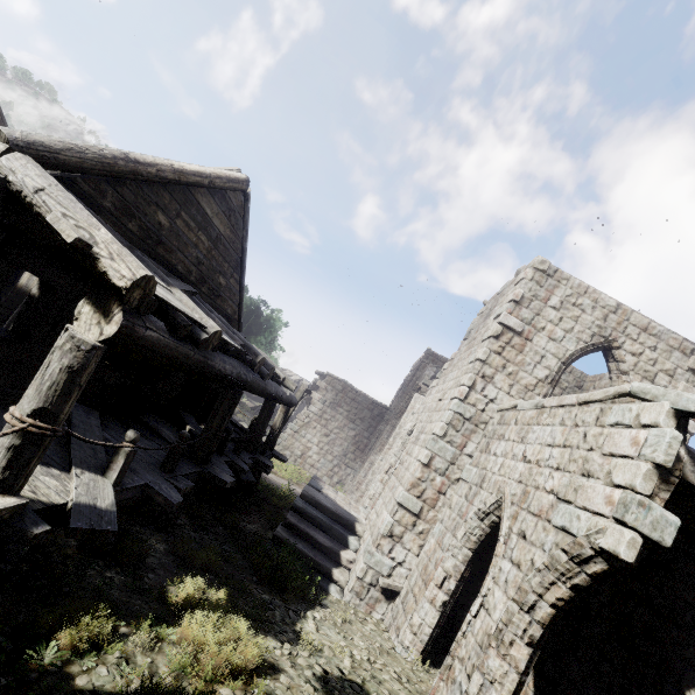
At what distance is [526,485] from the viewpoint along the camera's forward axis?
675cm

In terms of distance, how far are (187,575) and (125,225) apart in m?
6.04

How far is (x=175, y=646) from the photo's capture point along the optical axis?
434 cm

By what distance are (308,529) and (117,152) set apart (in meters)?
9.97

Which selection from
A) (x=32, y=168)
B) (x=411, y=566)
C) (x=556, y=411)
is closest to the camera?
(x=32, y=168)

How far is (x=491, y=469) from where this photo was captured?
8.53m

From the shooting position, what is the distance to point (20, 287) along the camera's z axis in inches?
566

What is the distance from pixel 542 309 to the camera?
1091 cm

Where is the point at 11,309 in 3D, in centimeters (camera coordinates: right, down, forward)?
(-1271, -141, 1422)

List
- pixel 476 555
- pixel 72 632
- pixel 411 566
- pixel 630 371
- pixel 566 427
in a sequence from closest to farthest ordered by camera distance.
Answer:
pixel 72 632 < pixel 566 427 < pixel 476 555 < pixel 411 566 < pixel 630 371

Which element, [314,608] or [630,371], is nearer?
[314,608]

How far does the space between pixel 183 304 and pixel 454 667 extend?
7.19 meters

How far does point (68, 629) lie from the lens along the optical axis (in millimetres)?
3549

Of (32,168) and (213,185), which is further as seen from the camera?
(213,185)

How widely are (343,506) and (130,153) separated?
1175 centimetres

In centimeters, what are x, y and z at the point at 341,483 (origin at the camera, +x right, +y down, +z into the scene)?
(-37, 843, 2299)

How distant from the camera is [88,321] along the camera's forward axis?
13.5 ft

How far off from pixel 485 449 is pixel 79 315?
898 centimetres

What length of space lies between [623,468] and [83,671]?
6.28 metres

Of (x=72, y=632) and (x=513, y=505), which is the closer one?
(x=72, y=632)

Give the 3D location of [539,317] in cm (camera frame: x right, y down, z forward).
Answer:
(561, -85, 1086)

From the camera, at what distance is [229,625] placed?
4890mm

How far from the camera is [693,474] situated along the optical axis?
4519mm
